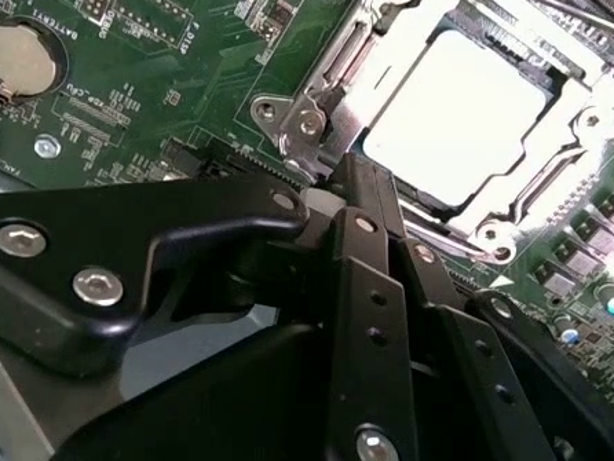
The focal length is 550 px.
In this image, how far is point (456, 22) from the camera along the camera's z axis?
146mm

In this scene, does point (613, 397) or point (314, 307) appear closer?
point (314, 307)

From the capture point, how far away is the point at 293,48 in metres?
0.155

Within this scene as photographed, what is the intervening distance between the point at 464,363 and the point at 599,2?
116 mm

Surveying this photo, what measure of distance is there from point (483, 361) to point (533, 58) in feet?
0.331

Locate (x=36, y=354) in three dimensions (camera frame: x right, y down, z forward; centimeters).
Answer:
(-3.4, 1.6, 7.0)

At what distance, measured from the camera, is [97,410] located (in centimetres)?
6.9

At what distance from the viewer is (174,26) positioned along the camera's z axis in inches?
6.00

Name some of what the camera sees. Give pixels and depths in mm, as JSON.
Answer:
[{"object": "metal-framed socket", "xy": [459, 103], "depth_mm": 153}, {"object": "coin battery", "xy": [22, 58], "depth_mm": 152}, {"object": "green motherboard", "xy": [156, 21], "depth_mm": 152}]

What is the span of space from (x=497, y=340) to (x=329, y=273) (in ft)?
0.106

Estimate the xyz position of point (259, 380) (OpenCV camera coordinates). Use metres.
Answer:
(-0.006, 0.020, 0.075)

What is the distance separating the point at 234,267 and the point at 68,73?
0.308 feet

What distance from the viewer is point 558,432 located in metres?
0.094

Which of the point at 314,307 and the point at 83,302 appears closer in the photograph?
the point at 83,302

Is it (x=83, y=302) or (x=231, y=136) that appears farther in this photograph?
(x=231, y=136)

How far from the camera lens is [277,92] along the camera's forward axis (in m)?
0.161

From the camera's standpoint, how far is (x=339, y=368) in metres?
0.073

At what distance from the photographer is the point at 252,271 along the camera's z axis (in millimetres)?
107
